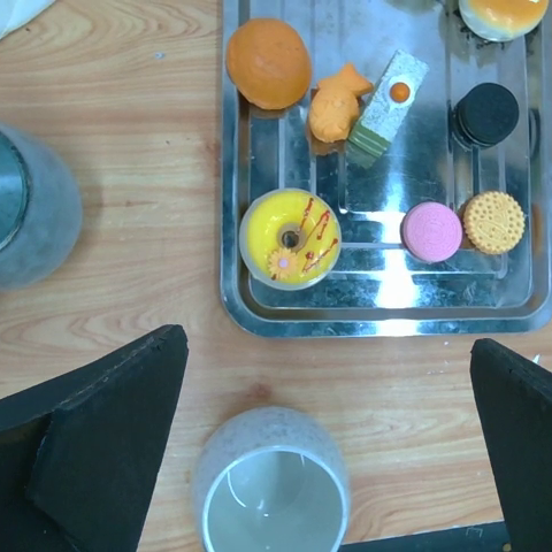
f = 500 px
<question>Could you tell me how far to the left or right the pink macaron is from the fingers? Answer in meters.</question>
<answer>0.072 m right to line up with the pink macaron.</answer>
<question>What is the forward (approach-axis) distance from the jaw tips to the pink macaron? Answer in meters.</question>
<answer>Still 0.190 m.</answer>
